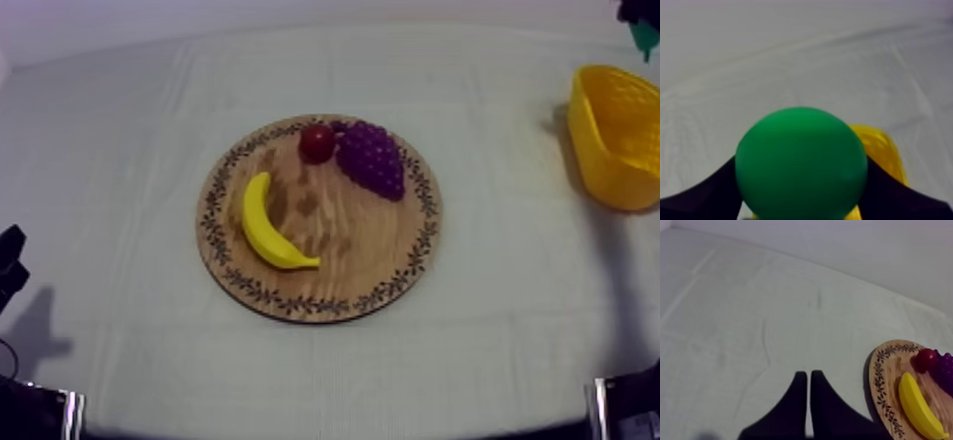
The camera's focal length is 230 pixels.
the spot at (756,13) range from camera - 387 mm
more distant: the yellow basket located at (881,151) or the spot at (873,69) - the spot at (873,69)
lens-to-round green pear located at (800,164) distance - 92 mm
camera-to-spot at (661,40) distance - 340 mm
Euclidean the spot at (871,49)–the spot at (721,150) - 369 mm
depth of the spot at (684,44) - 371 mm
the spot at (699,122) camera range - 384 mm
the round green pear located at (800,164) distance from the spot at (699,122) - 351 mm
